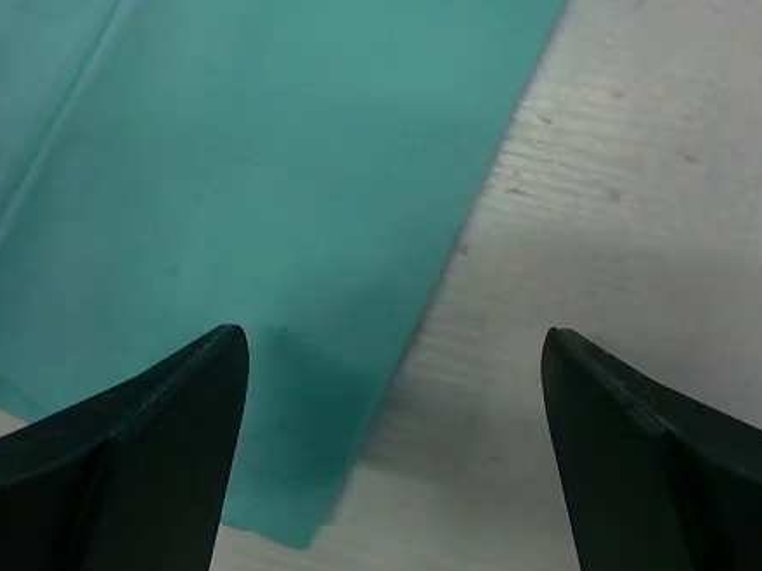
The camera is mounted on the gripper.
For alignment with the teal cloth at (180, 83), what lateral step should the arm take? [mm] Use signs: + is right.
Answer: -56
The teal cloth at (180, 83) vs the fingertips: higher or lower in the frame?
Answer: higher
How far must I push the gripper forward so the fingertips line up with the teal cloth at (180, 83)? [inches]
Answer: 2.9
